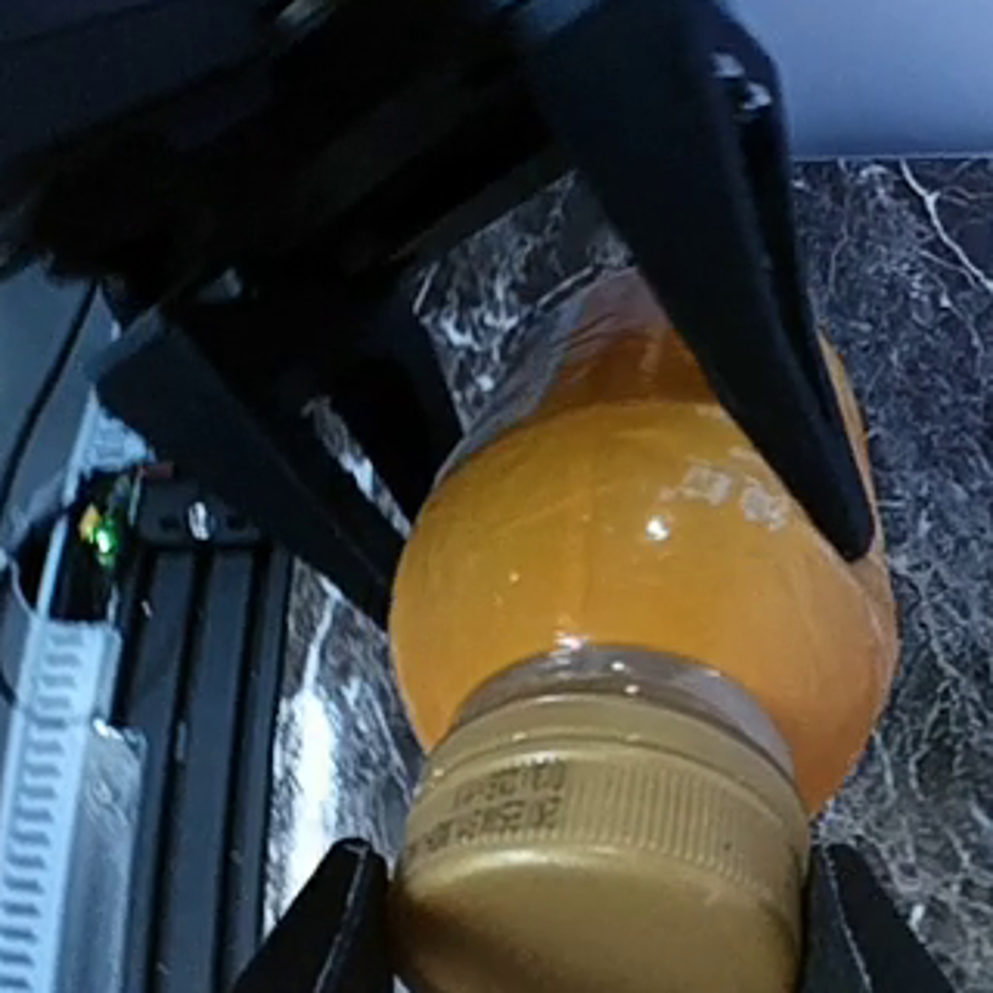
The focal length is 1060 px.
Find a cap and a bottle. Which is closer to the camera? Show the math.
Cap: at (603, 864), depth ~ 8.1 cm
Bottle: at (643, 665), depth ~ 10.3 cm
Depths: 8.1 < 10.3
Closer to the camera: cap
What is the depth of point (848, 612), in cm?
12.5
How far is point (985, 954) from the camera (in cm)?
35.1
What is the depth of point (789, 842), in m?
0.091
